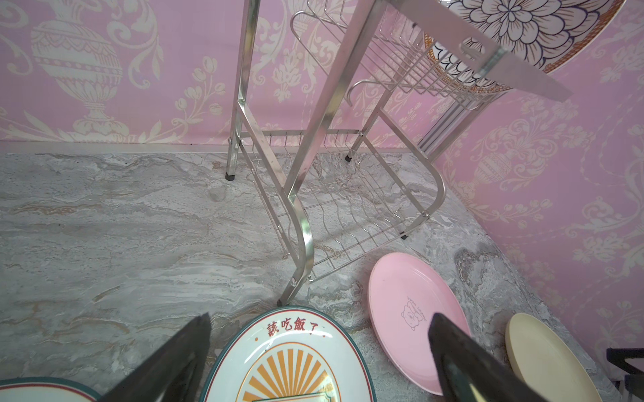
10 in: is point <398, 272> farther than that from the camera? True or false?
True
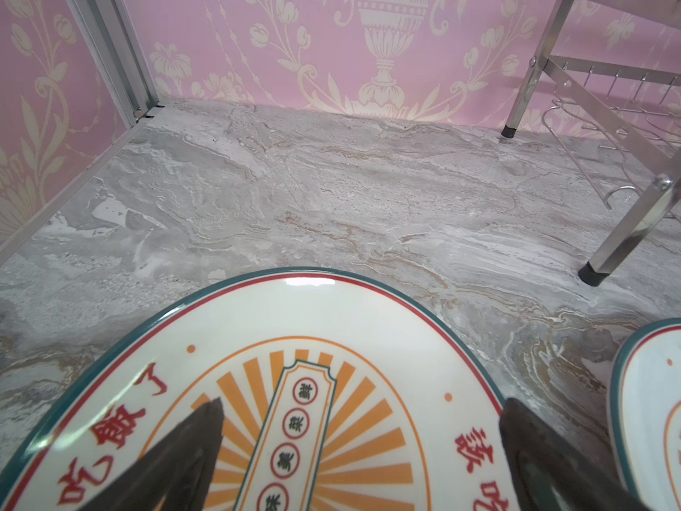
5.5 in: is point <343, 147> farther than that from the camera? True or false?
True
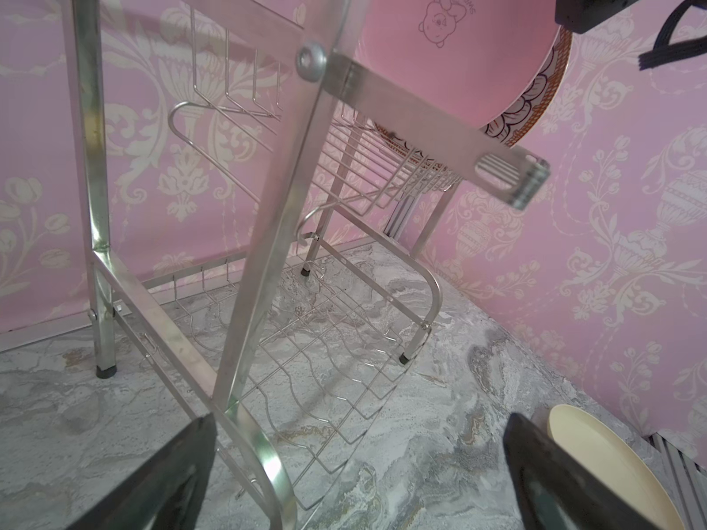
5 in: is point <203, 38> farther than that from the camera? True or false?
True
